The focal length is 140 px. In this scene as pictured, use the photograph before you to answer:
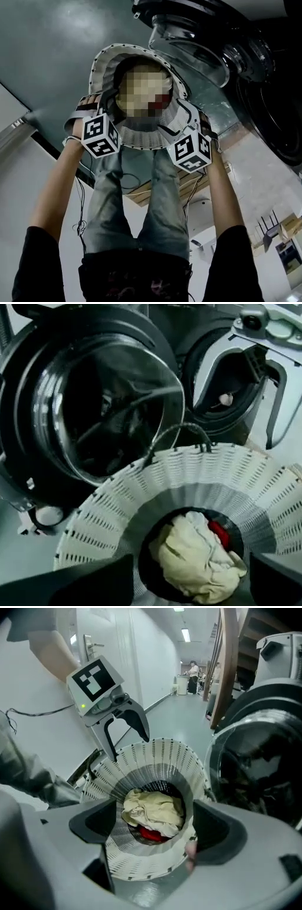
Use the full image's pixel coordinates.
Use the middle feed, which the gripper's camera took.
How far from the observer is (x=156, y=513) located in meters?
0.413

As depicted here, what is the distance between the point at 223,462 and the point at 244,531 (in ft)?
0.862

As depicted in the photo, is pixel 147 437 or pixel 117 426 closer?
pixel 117 426

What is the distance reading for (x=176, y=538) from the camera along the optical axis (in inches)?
15.42

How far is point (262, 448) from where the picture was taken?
0.893m

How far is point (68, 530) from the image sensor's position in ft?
0.654

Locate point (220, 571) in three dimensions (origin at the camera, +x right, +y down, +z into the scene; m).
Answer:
(0.170, 0.311, 0.268)

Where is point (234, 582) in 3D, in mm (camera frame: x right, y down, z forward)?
(191, 317, 222)

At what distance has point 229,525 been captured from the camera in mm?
408

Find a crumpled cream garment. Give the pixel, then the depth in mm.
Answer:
(194,562), 327 mm

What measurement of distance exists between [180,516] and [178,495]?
0.428 ft

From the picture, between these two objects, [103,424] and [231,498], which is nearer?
[103,424]

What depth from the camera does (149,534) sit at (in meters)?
0.440

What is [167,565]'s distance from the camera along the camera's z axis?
35.7 centimetres

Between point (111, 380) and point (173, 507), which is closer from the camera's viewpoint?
point (111, 380)

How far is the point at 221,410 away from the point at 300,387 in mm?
591

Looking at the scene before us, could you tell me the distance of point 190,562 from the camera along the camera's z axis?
334 mm

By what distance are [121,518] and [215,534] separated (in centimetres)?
32.2
